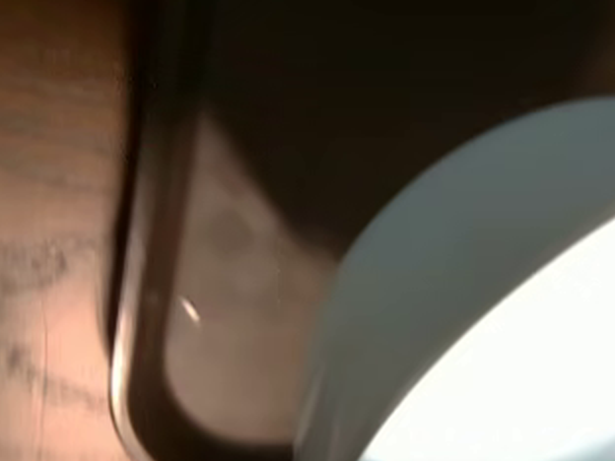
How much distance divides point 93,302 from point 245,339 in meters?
0.042

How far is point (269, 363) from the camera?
179 mm

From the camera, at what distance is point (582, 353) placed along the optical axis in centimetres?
12.9

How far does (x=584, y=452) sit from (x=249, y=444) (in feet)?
0.308

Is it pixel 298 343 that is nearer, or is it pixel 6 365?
pixel 6 365

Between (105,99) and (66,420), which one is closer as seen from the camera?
(105,99)

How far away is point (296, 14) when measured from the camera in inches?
5.79

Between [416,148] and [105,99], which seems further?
[416,148]

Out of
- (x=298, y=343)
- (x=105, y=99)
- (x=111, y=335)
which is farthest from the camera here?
(x=298, y=343)

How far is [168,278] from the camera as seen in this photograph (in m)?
0.159

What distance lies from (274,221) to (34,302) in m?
0.062

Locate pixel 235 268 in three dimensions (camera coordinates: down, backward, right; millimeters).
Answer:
(10, -165, -19)

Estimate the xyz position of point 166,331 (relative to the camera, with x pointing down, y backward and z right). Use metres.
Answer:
(0.027, -0.165, -0.037)

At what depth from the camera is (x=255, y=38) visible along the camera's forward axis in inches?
5.73

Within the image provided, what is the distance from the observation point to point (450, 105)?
0.169 m

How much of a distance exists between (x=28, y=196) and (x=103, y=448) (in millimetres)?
75

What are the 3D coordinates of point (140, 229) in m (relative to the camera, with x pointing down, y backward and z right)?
(0.000, -0.152, -0.040)

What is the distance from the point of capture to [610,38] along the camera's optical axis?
179 millimetres

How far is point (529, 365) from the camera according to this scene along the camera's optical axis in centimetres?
12.9

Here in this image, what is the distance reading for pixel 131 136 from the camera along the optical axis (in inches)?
5.65

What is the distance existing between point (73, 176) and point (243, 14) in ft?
0.169

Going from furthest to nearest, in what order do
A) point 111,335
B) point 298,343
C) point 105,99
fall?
point 298,343
point 111,335
point 105,99

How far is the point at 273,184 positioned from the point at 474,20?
64 millimetres
